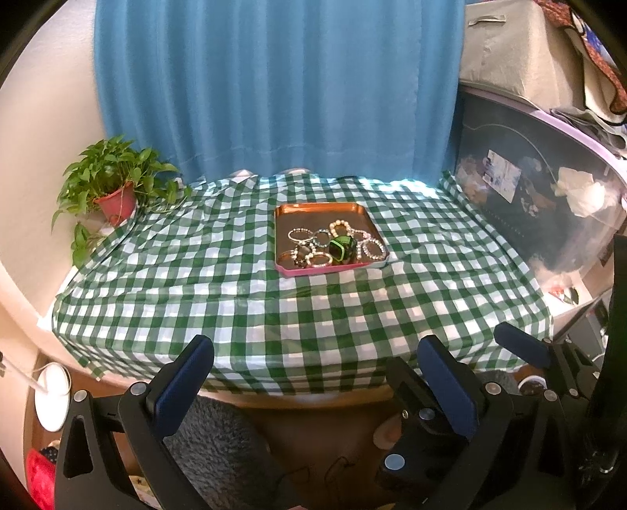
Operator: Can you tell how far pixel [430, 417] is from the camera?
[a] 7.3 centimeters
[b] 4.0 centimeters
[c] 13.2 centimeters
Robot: [a] 7.3 centimeters
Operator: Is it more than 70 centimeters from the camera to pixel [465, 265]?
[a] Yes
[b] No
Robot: [b] No
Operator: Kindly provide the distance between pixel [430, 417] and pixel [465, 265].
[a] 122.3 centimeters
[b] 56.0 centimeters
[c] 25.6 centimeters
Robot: [b] 56.0 centimeters
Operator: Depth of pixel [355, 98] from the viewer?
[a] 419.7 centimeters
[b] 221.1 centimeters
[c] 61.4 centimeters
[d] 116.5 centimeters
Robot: [c] 61.4 centimeters
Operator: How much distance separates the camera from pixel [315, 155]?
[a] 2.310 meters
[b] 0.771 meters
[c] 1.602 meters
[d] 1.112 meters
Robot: [b] 0.771 meters
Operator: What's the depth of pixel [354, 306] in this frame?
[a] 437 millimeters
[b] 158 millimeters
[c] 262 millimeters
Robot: [a] 437 millimeters
